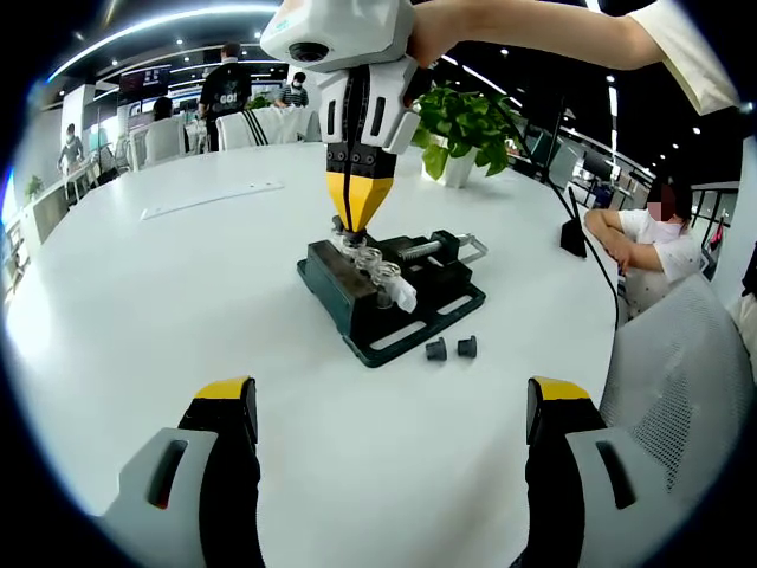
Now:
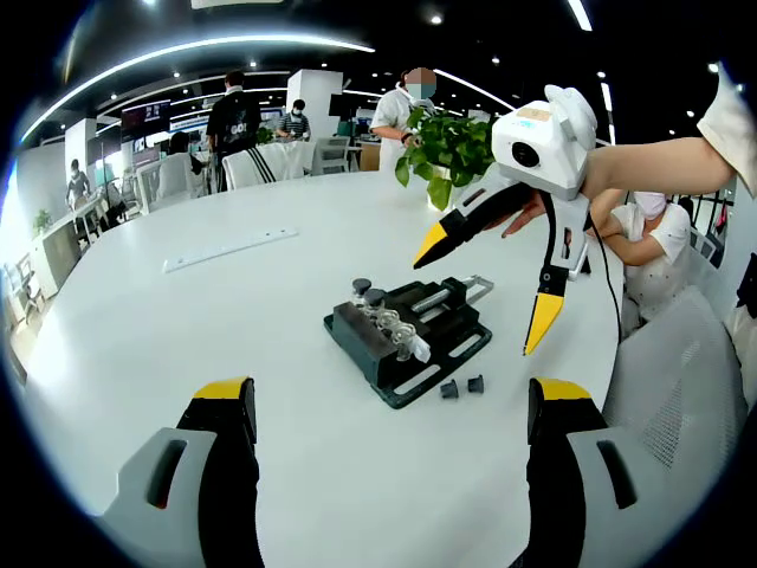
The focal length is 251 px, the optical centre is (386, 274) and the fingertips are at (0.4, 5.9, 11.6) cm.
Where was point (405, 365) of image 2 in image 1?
[385, 314]
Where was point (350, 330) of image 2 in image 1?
[325, 270]
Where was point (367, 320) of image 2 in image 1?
[345, 259]
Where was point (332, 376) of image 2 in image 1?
[300, 325]
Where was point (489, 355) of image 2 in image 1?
[482, 318]
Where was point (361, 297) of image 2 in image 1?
[340, 235]
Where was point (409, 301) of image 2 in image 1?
[395, 247]
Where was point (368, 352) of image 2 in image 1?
[342, 293]
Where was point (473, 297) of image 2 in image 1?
[466, 259]
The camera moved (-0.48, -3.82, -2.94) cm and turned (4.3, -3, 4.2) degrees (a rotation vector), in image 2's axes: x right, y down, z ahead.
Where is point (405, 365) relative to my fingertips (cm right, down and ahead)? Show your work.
Same point in image 1: (385, 314)
Lens distortion: too large to triangulate
Depth ≈ 22.4 cm
Right of the camera ≈ 1.8 cm
Down from the camera ≈ 8.4 cm
Offset = (right, down, depth) - fingertips = (1.8, 8.4, 22.4) - (0.4, 5.9, 11.6) = (1.4, 2.5, 10.8) cm
Between the fingers? no
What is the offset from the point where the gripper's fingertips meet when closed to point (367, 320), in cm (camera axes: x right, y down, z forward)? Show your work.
Same point in image 1: (345, 259)
Lens distortion: small
With the camera's turn undone = (345, 259) rotated by (-4.3, 3, -4.2) degrees = (358, 280)
Disparity in y = 280 - 320 = -40 px
Pixels from centre = 280 - 274 = 6 px
Depth = (focal length × move down - pixels from centre × move ahead) / disparity = (251 × (-3.82) - 6 × (-2.94)) / (-40) = (-958.82 - (-17.64)) / (-40) = -941.18 / (-40) = 23.5 cm
Right of the camera = (x - centre x) × depth / focal length = (367 - 386) × 23.5 / 251 = -1.8 cm
Down from the camera = (y - centre y) × depth / focal length = (320 - 274) × 23.5 / 251 = 4.3 cm
Offset = (right, down, depth) - fingertips = (-1.8, 4.3, 23.5) - (0.4, 5.9, 11.6) = (-2.2, -1.6, 11.9) cm
Between the fingers? no
